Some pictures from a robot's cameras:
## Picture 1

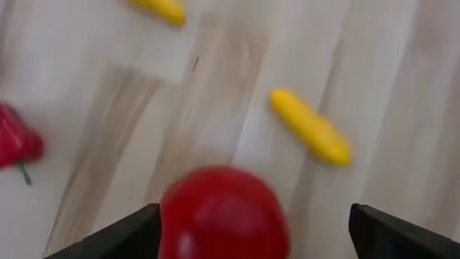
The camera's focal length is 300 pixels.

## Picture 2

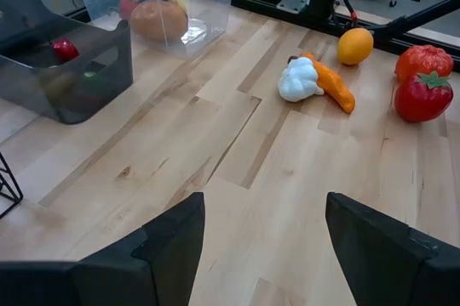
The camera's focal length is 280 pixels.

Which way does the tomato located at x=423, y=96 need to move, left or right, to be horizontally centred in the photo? left
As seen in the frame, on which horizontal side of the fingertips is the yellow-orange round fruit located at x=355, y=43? right
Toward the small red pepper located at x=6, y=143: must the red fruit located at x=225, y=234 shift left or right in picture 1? left
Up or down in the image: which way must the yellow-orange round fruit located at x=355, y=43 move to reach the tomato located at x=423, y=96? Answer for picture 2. down
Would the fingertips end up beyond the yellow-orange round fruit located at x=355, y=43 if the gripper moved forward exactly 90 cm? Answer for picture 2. yes
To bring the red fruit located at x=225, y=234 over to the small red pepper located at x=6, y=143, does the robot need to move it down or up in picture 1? up
